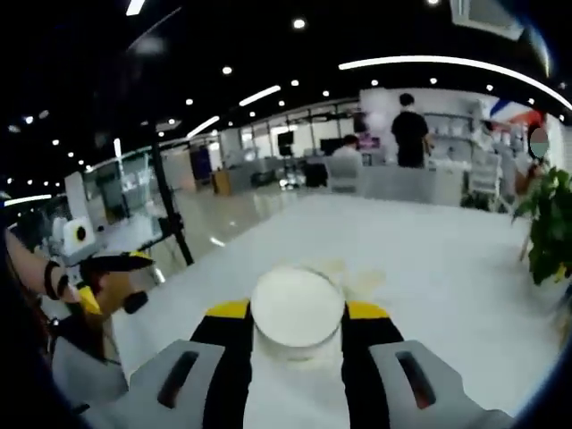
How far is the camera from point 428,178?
2.622 ft

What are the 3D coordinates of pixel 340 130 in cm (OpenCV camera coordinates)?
(138.3, -273.8, 544.6)

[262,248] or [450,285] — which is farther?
[262,248]

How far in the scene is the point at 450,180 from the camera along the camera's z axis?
1877 mm

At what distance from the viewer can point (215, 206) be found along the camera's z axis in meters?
4.762

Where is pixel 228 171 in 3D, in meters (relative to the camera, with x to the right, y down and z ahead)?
(-1.962, -1.352, 5.153)

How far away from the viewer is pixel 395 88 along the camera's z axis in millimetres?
3512

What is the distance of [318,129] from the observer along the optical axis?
5596 millimetres

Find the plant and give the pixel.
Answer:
(548, 228)

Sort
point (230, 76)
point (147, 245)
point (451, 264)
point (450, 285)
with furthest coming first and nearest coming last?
point (230, 76)
point (147, 245)
point (451, 264)
point (450, 285)

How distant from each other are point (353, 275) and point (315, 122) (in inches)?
240.53

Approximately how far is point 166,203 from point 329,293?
0.731m

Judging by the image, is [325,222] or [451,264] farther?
[325,222]

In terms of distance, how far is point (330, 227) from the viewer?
0.725 metres

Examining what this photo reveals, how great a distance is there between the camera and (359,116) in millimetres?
2579

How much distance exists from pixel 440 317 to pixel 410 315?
6.8cm

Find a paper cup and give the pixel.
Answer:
(297,308)

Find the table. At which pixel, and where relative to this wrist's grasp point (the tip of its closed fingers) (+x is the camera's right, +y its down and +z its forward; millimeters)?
(429,260), offset (361, 64, 300)

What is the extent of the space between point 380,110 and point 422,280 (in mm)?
5030

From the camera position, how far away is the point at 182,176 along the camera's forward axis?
5679mm
